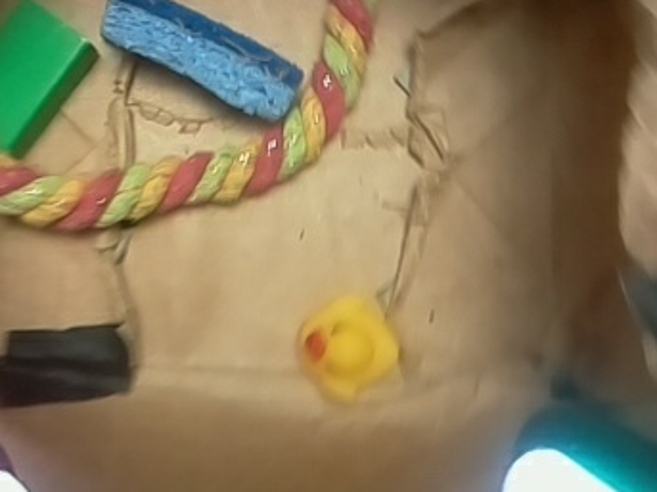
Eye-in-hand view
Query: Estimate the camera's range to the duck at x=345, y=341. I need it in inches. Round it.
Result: About 8in.
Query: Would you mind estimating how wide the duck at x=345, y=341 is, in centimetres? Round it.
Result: It measures about 3cm.
